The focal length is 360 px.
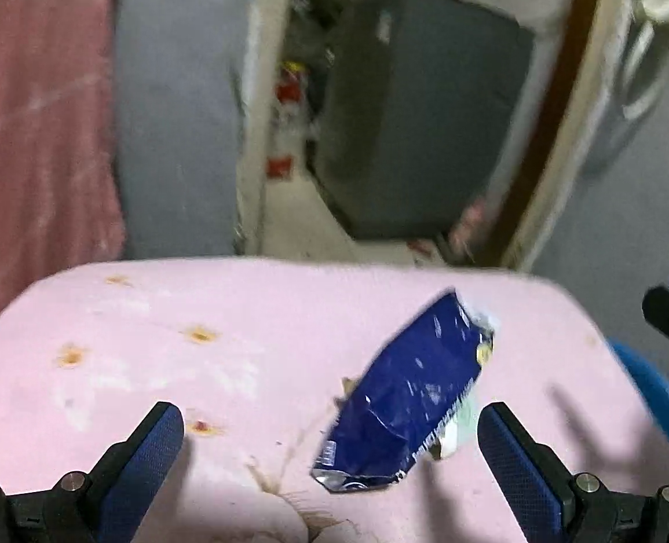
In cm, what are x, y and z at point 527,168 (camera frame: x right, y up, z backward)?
(51.4, 28.5, -82.4)

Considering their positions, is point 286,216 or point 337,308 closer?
point 337,308

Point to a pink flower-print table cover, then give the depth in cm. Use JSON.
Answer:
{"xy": [140, 355], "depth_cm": 14.8}

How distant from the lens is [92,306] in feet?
0.526

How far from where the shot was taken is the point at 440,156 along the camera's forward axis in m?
1.051

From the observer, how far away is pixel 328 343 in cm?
18.5

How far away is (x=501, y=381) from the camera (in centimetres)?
18.2

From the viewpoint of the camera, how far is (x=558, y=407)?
16.9 centimetres

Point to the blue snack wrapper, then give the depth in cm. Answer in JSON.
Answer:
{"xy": [406, 407], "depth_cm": 13.1}

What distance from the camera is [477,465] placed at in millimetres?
139

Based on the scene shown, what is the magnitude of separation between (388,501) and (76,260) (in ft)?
1.284

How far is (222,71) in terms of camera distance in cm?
45.7

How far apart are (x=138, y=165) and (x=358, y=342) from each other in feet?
1.655

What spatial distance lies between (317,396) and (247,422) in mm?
36

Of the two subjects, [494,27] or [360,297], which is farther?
[494,27]

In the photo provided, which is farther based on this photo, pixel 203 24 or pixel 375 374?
pixel 203 24

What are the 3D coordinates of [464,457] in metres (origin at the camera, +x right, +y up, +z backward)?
(0.062, -0.085, -0.142)

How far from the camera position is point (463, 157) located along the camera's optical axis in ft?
3.520

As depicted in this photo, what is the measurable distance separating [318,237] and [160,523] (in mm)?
1137
